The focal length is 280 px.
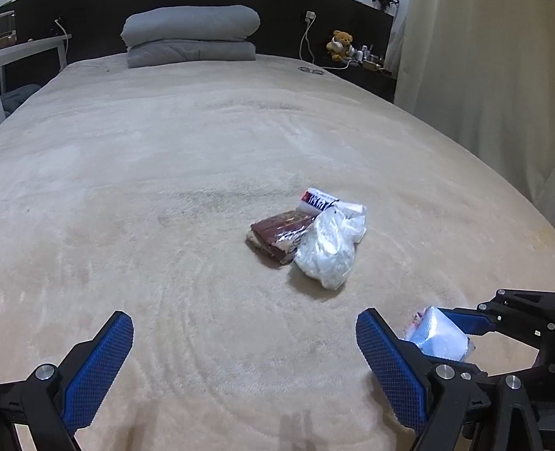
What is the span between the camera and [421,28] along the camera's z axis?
1.37m

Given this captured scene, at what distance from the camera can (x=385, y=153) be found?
1.716 ft

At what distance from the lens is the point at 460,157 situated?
0.70 metres

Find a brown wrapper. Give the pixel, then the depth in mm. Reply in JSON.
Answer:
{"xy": [277, 236], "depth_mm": 245}

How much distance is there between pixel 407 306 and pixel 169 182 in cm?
28.5

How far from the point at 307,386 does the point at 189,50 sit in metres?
1.37

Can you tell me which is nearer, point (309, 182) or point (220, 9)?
point (309, 182)

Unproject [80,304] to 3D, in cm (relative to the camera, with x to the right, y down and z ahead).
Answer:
(-15.7, 6.3, 17.8)

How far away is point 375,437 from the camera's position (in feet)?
0.51

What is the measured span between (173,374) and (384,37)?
2.57 metres

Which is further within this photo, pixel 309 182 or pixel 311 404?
pixel 309 182

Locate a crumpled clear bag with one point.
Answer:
[324,252]

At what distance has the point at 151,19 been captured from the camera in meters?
0.96

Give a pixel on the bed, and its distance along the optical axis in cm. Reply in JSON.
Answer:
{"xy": [154, 162], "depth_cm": 33.7}

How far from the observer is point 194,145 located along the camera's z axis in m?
0.39

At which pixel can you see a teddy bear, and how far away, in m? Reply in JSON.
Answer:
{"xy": [340, 44], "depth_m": 1.690}

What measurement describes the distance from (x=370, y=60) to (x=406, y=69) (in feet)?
1.07

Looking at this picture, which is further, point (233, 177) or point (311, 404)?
point (233, 177)

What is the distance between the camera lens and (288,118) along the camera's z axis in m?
0.52

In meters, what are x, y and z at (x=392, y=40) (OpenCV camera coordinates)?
(1.000, -1.527, 1.813)

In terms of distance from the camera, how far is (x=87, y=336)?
162 millimetres
